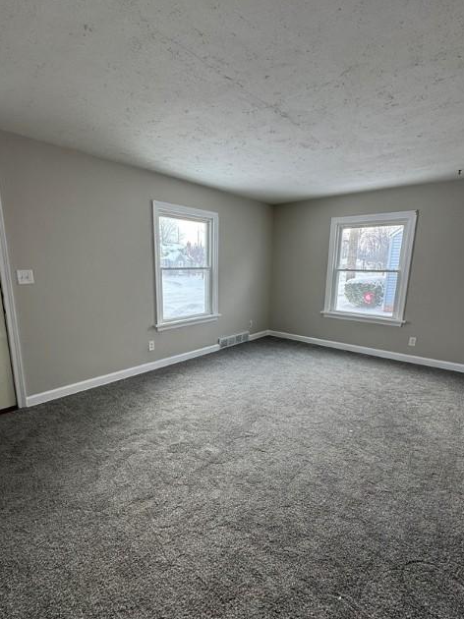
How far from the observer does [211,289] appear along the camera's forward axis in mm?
4704

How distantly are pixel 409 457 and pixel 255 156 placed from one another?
3010 mm

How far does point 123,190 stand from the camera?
3.43m

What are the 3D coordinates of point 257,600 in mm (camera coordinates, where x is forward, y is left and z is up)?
(1211, -103, -1228)

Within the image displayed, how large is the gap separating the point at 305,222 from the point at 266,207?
0.74m

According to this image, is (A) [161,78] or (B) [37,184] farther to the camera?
(B) [37,184]

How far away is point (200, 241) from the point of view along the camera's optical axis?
4500mm

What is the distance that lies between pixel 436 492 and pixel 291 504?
3.11ft

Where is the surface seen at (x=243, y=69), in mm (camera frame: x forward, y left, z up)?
(1816, -57, 1356)

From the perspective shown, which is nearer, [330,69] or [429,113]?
[330,69]

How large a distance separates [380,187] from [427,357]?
246 centimetres

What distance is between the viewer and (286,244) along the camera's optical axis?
219 inches

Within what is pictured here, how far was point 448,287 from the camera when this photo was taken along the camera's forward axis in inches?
163

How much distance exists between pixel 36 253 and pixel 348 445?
3221mm

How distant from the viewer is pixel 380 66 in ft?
5.92

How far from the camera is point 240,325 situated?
17.5 feet

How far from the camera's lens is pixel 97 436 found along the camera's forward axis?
2380mm

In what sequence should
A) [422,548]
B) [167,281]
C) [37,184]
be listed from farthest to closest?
1. [167,281]
2. [37,184]
3. [422,548]

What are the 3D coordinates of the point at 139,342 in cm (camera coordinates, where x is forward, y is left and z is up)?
(377, 118, -43)

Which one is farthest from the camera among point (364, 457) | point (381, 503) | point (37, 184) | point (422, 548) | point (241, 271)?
point (241, 271)

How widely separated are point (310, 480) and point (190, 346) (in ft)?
9.19

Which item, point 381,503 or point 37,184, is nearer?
point 381,503

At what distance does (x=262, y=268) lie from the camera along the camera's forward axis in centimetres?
562
